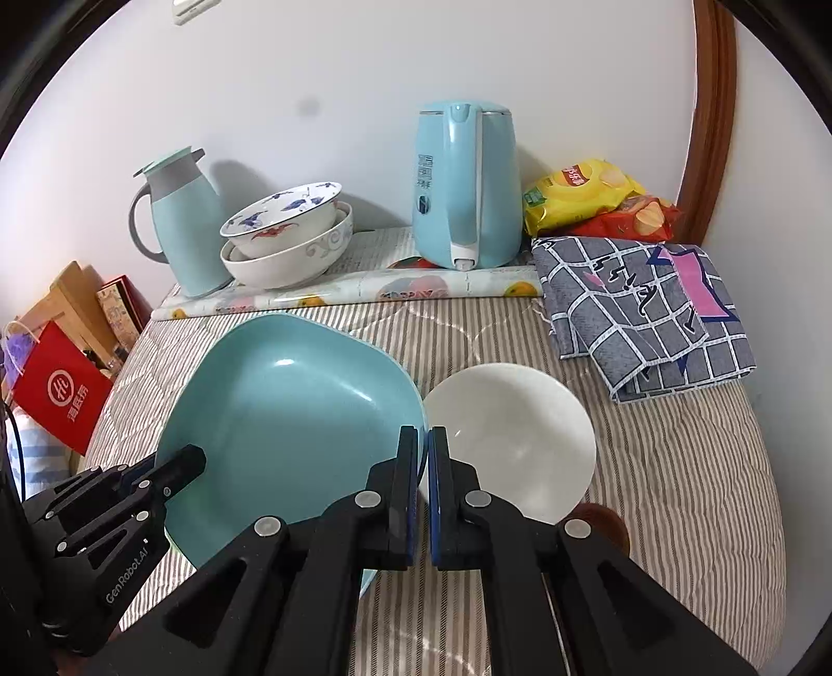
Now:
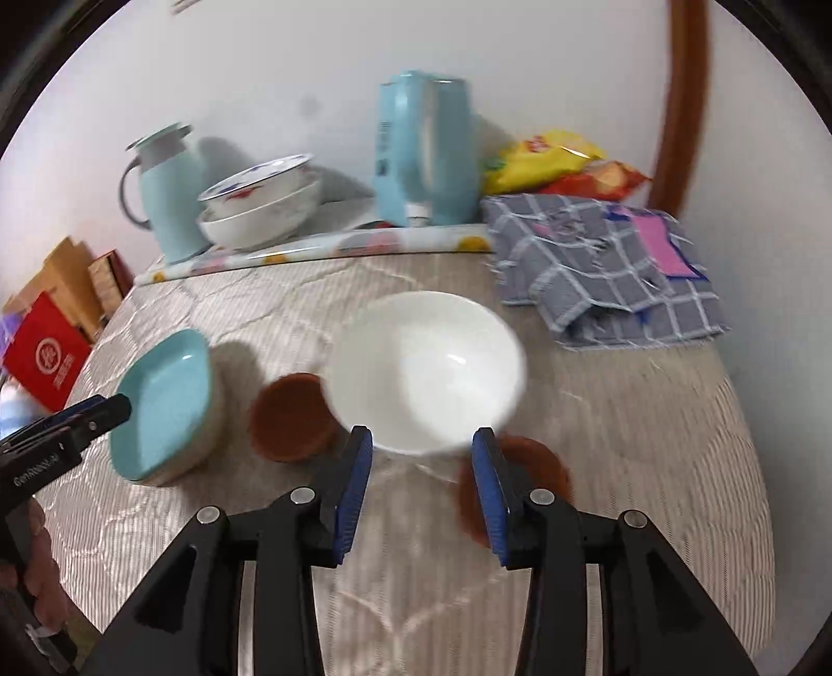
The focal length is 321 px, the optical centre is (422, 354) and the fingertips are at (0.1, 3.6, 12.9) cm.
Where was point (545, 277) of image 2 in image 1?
[603, 337]
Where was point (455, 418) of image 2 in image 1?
[526, 484]
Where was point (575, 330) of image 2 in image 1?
[628, 386]
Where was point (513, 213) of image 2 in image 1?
[565, 262]
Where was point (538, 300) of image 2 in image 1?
[595, 358]
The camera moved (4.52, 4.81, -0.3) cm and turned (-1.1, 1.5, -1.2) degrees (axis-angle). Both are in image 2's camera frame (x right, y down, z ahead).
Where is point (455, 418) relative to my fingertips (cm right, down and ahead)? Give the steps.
In image 1: (526, 484)
Lens distortion: too large to triangulate
Depth: about 21.7 cm
Right of the camera = (x - centre x) * depth / focal length = (455 - 422) * 21.7 / 321 = 2.2 cm
Down from the camera = (y - centre y) * depth / focal length = (418 - 354) * 21.7 / 321 = 4.3 cm
From the fingertips = (right, down, depth) - fingertips = (2.2, 4.3, 21.7) - (0.1, 3.6, 12.9) = (2.1, 0.7, 8.8) cm
Would closing now pinch that exact spot? no
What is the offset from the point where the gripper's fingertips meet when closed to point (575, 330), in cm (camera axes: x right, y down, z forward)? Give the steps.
In image 1: (628, 386)
Lens distortion: too large to triangulate
Depth: about 27.0 cm
Right of the camera: about 14.0 cm
Down from the camera: about -2.2 cm
From the fingertips = (right, down, depth) - fingertips = (14.0, -2.2, 27.0) - (0.1, 3.6, 12.9) = (13.9, -5.8, 14.1) cm
Would closing now pinch that exact spot? no
